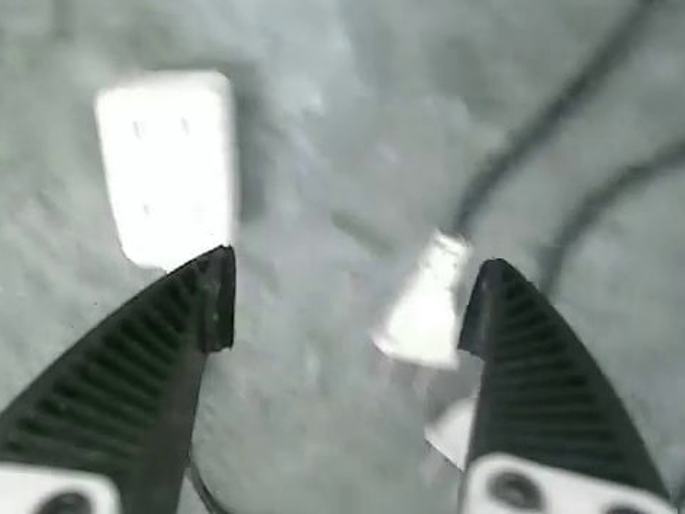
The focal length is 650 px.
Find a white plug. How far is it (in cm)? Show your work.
Pixel: (164, 122)
Opposite edges: (107, 179), (236, 160)
Apparent size = √((236 - 107)² + (179 - 160)²) = 130 px
Real size ≈ 3.3 cm
Distance from the camera = focal length × real size / apparent size = 650 × 3.3 / 130 = 16.5 cm
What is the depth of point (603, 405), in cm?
10.1
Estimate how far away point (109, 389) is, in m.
0.09
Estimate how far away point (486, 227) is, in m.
0.19
